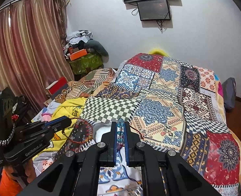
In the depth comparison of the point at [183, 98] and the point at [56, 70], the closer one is the point at [183, 98].
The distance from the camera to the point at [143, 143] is 8 centimetres.
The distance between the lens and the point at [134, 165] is 7 centimetres.
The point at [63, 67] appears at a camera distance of 158 centimetres.
